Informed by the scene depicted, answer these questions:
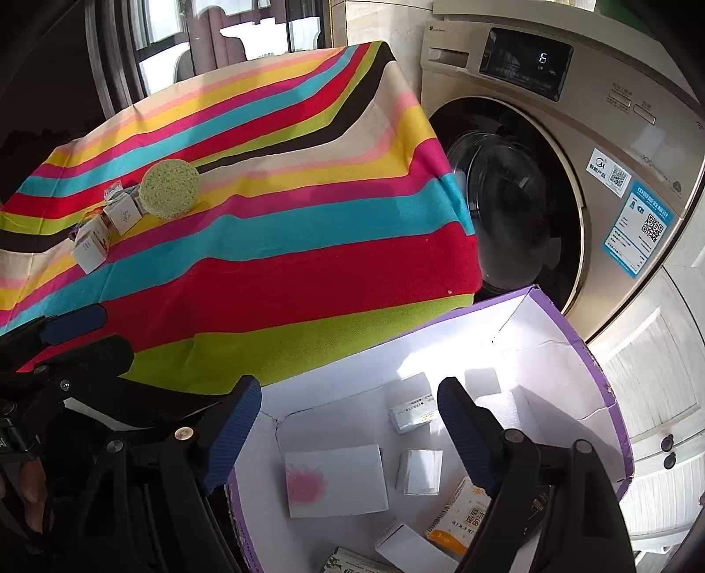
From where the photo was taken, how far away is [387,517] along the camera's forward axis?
0.646ft

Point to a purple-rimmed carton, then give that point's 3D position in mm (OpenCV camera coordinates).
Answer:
(573, 344), at (217, 40, 193)

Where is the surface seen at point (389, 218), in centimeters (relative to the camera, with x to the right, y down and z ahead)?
(3.8, -7.3, 23.0)

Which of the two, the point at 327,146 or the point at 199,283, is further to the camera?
the point at 327,146

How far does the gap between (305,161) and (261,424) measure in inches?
12.13

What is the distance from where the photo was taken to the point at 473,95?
1.107ft

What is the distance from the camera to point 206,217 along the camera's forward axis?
25.1 cm

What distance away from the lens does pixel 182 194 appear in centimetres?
25.2

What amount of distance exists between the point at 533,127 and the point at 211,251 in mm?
409

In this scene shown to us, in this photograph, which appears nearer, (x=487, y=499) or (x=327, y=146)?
(x=487, y=499)

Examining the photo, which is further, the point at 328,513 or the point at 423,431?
the point at 423,431

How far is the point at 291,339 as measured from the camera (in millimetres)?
170

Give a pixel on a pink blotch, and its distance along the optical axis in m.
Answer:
(306, 485), 0.202 m

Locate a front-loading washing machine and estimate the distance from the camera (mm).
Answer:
(551, 176), 254 mm

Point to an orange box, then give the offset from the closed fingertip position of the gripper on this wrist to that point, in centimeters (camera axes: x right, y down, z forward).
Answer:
(458, 516), offset (10.3, 16.0, 5.0)

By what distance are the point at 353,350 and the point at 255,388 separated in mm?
87

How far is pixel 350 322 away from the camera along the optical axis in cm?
17.5

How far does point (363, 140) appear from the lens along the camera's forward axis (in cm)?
31.5

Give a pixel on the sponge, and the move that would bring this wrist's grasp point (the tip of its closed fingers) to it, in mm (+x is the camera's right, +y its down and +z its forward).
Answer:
(170, 190), offset (-199, -163, 115)

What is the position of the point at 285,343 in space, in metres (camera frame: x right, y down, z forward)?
(-0.038, 0.026, 0.169)

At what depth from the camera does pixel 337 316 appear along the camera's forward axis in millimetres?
175

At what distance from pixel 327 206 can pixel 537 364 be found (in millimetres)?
276
